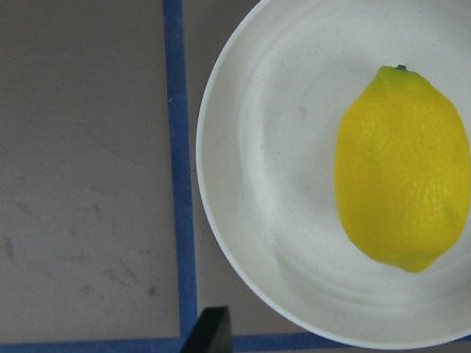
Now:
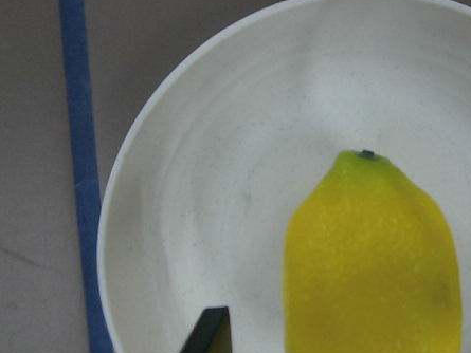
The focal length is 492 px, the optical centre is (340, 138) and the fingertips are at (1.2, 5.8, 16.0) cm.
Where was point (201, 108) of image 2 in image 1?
[271, 38]
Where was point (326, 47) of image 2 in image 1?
out of view
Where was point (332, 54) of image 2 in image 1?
out of view
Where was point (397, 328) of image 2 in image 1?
[426, 177]
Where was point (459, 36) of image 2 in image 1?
out of view
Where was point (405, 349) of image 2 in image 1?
[432, 194]
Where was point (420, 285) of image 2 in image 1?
[443, 150]
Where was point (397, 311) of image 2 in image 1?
[426, 167]
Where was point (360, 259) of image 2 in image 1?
[400, 131]
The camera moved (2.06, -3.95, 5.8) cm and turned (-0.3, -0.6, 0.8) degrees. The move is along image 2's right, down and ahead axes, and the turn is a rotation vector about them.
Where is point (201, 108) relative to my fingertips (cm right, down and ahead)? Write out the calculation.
Same point in image 1: (271, 38)
Lens distortion: small
Corrected for the turn = (271, 38) rotated by (0.3, 0.6, -0.8) degrees = (275, 36)
Shift in x = 275 − 201 = 74 px
Pixels from centre = 275 − 340 = -65 px
Depth = (focal length × move right − pixels from centre × move ahead) ÷ shift = (492 × 2.06 − (-65) × 5.8) ÷ 74 = (1013.52 − (-377)) ÷ 74 = 1390.52 ÷ 74 = 18.8 cm
Right of the camera = (x − centre x) × depth ÷ focal length = (201 − 340) × 18.8 ÷ 492 = -5.3 cm
Down from the camera = (y − centre y) × depth ÷ focal length = (108 − 138) × 18.8 ÷ 492 = -1.1 cm
From the fingertips = (right, down, depth) − fingertips = (-5.3, -1.1, 18.8) − (1.2, 5.8, 16.0) = (-6.5, -6.9, 2.8) cm
Would the fingertips close on that exact spot? no
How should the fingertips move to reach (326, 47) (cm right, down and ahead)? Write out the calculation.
Same point in image 1: out of view, so can't triangulate
Depth ≈ 19.1 cm
Right of the camera = (x − centre x) × depth ÷ focal length = (326 − 340) × 19.1 ÷ 492 = -0.5 cm
Down from the camera = (y − centre y) × depth ÷ focal length = (47 − 138) × 19.1 ÷ 492 = -3.5 cm
From the fingertips = (right, down, depth) − fingertips = (-0.5, -3.5, 19.1) − (1.2, 5.8, 16.0) = (-1.7, -9.3, 3.1) cm
Would the fingertips close on that exact spot? no
